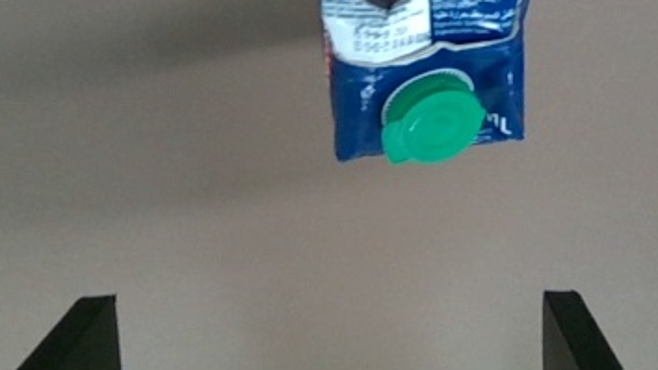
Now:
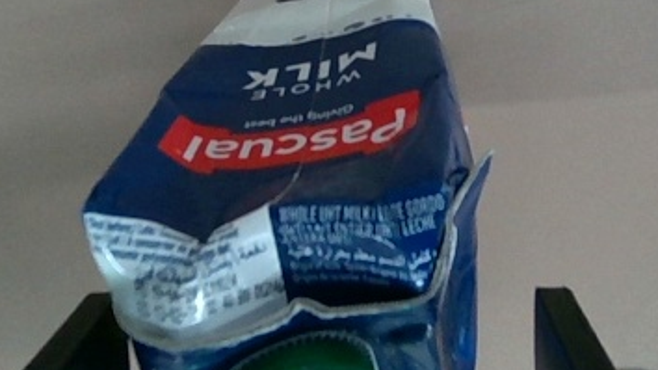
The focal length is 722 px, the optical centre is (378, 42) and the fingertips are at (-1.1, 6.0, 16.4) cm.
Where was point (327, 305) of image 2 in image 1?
[455, 44]
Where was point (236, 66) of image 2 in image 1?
out of view
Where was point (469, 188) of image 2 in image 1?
out of view
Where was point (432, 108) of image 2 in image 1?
out of view
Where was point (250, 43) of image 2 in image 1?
out of view
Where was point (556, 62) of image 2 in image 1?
out of view
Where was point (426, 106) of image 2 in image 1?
out of view
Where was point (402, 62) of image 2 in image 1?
out of view
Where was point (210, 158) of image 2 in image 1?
out of view
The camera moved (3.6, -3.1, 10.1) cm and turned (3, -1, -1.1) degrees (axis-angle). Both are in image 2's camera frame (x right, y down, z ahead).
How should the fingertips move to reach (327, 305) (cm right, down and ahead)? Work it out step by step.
In image 1: (455, 44)
Lens distortion: small
With the camera's turn undone = (455, 44) rotated by (-3, 1, 1.1) degrees = (467, 83)
Shift in y = 83 - 305 = -222 px
Pixels from centre = 83 - 42 = 41 px
Depth = (focal length * move down - pixels from centre * move ahead) / shift = (722 * (-3.1) - 41 * 10.1) / (-222) = (-2238.2 - 414.1) / (-222) = -2652.3 / (-222) = 11.9 cm
Right of the camera = (x - centre x) * depth / focal length = (327 - 378) * 11.9 / 722 = -0.8 cm
Down from the camera = (y - centre y) * depth / focal length = (305 - 42) * 11.9 / 722 = 4.3 cm
Offset = (right, down, depth) - fingertips = (-0.8, 4.3, 11.9) - (-1.1, 6.0, 16.4) = (0.3, -1.7, -4.5) cm
Is that point where the fingertips would close? no
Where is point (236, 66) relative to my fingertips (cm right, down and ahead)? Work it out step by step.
In image 1: out of view, so can't triangulate
Depth ~ 20.0 cm
Right of the camera = (x - centre x) * depth / focal length = (236 - 378) * 20.0 / 722 = -3.9 cm
Down from the camera = (y - centre y) * depth / focal length = (66 - 42) * 20.0 / 722 = 0.7 cm
Offset = (right, down, depth) - fingertips = (-3.9, 0.7, 20.0) - (-1.1, 6.0, 16.4) = (-2.8, -5.3, 3.6) cm
Is that point where the fingertips would close? no
